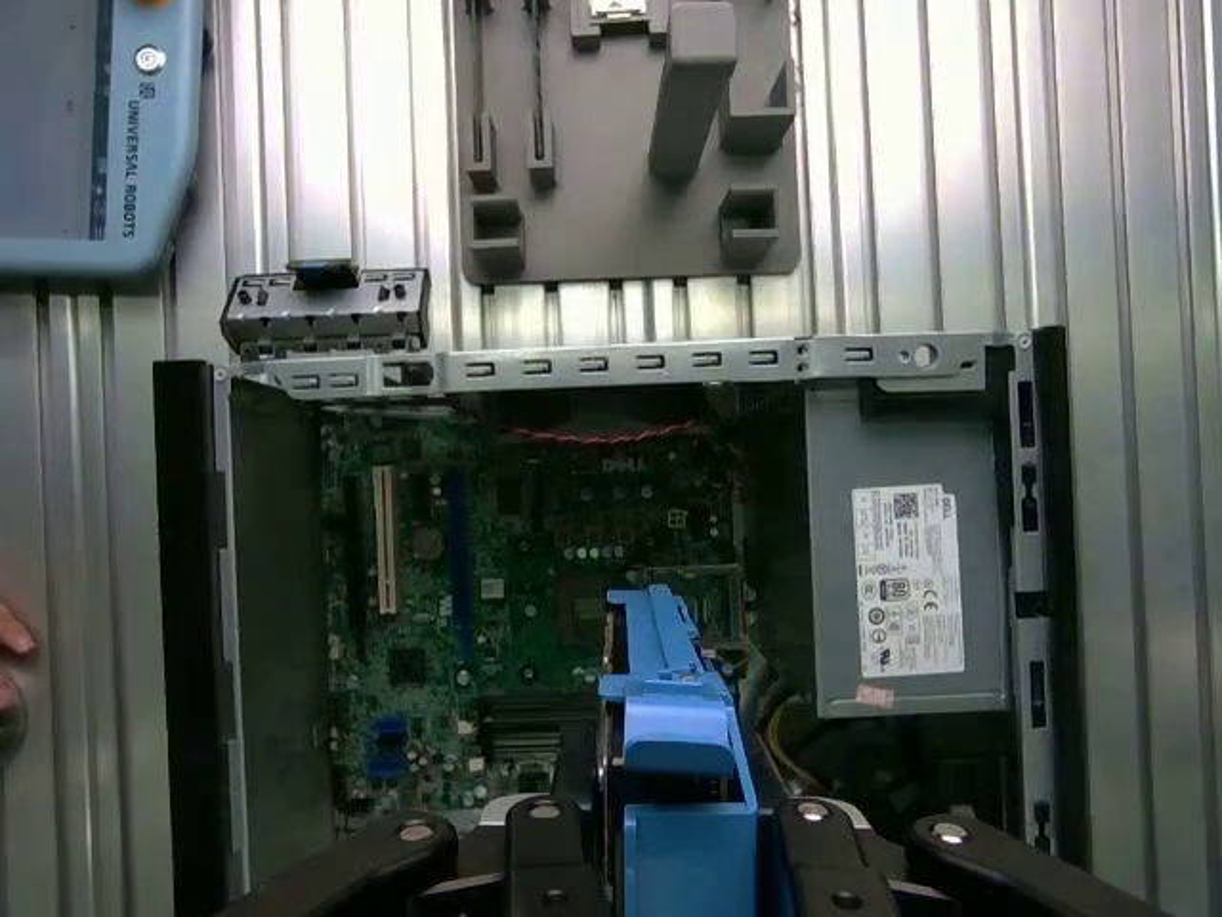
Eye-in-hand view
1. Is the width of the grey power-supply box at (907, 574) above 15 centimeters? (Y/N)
N
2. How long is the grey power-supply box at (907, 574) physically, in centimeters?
Maybe 12.2 centimeters.
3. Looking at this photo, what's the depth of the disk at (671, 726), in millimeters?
The disk at (671, 726) sits about 127 millimeters away.
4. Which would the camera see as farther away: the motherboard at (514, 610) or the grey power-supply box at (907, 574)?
The motherboard is the more distant one.
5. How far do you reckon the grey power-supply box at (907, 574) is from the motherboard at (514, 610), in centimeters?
roughly 23.2 centimeters
